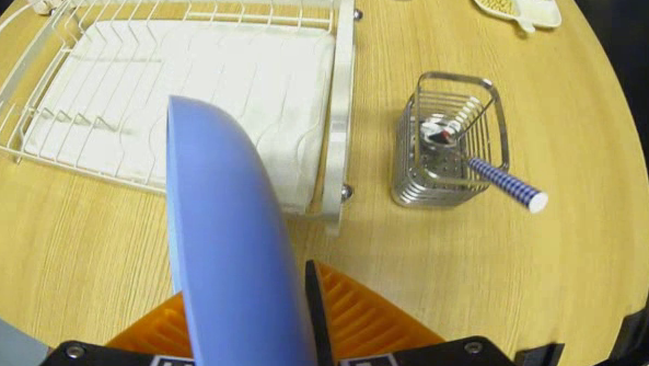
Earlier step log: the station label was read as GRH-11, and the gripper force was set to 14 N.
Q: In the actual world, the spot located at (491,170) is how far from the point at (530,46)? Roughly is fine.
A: 317 mm
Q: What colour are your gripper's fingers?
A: Orange
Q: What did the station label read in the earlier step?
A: GRH-11
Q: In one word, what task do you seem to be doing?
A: Tidying
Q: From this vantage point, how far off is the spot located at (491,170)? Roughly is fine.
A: 223 mm
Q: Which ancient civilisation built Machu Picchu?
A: The Inca civilisation built Machu Picchu in the 15th century.
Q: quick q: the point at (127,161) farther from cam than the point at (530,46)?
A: no
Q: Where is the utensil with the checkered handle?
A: It is in the metal wire holder on the table.
